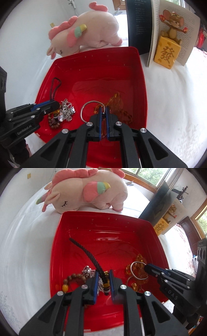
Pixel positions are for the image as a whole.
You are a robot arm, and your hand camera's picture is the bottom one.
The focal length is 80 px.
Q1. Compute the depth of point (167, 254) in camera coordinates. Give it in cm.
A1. The camera is 27.1 centimeters from point (167, 254).

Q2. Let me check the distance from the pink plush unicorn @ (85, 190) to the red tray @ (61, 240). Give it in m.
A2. I'd say 0.143 meters.

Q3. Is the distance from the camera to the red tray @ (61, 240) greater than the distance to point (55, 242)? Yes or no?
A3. Yes

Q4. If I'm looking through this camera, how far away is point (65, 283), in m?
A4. Estimated at 0.142 meters.

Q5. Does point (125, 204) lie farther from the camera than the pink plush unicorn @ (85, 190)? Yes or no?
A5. Yes

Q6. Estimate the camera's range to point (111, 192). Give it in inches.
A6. Estimated at 7.7 inches.

